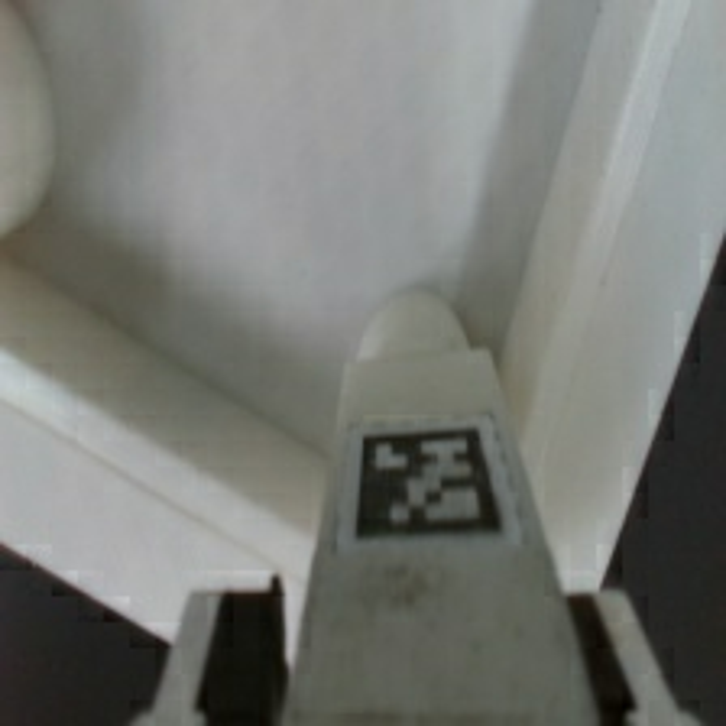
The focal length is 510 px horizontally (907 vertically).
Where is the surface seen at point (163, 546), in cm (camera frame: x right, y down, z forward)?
(-4.8, 2.5, 12.0)

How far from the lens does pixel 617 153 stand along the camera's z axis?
102 millimetres

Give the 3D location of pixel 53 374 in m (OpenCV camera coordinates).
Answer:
(-0.071, 0.002, 0.115)

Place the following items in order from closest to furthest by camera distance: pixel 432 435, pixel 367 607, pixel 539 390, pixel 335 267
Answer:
1. pixel 367 607
2. pixel 432 435
3. pixel 539 390
4. pixel 335 267

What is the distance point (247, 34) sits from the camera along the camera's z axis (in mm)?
123

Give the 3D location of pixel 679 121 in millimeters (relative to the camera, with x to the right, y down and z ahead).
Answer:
(61, -26, 101)

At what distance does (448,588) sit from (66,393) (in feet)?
0.31

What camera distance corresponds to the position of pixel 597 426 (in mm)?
112

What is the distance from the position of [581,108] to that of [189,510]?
0.10 m

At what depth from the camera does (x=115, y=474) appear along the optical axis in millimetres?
117

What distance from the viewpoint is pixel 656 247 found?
0.10 m

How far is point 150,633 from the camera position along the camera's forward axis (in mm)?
156

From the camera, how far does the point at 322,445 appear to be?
142 mm

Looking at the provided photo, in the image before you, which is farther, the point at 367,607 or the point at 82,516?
the point at 82,516

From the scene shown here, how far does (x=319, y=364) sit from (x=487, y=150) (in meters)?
0.05

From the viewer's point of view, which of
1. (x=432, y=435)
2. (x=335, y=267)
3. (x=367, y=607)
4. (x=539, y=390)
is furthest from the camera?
(x=335, y=267)

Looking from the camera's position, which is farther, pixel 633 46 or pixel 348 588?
pixel 633 46

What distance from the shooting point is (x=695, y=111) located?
3.95 inches

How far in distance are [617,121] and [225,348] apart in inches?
3.84

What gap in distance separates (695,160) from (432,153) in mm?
56

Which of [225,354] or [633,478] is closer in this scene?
[633,478]

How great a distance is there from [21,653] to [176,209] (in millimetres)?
97

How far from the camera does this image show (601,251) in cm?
10.5
